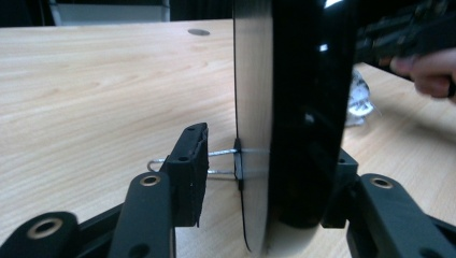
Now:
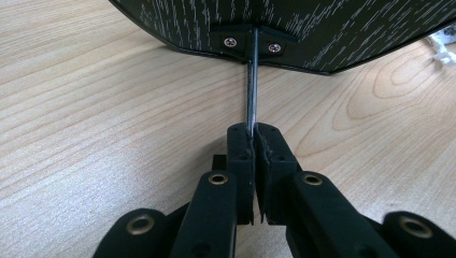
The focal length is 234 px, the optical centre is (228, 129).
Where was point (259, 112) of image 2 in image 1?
[212, 170]
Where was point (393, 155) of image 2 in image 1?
hidden
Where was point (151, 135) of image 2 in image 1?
hidden
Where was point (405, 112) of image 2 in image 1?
hidden
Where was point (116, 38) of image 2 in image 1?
[122, 126]
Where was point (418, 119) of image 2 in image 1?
hidden
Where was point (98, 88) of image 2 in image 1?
[108, 157]
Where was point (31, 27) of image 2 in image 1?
[69, 121]
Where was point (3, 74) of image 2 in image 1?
[49, 149]
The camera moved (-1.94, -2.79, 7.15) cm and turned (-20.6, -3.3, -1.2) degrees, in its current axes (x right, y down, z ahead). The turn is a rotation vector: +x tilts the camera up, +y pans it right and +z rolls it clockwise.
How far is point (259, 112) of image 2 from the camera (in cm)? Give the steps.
Same point in image 1: (212, 170)
Lens distortion: small
With the camera's turn undone = (212, 170) rotated by (20.6, 3.3, 1.2) degrees = (226, 85)
Parallax in x = 226 - 259 = -33 px
Pixels from centre = 226 - 228 = -2 px
Depth = (focal length * move right - pixels from centre * move ahead) / parallax = (234 * (-1.94) - (-2) * 7.15) / (-33) = (-453.96 - (-14.3)) / (-33) = -439.66 / (-33) = 13.3 cm
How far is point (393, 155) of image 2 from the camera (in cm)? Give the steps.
Same point in image 1: hidden, so can't triangulate
Depth by eye: about 12.4 cm
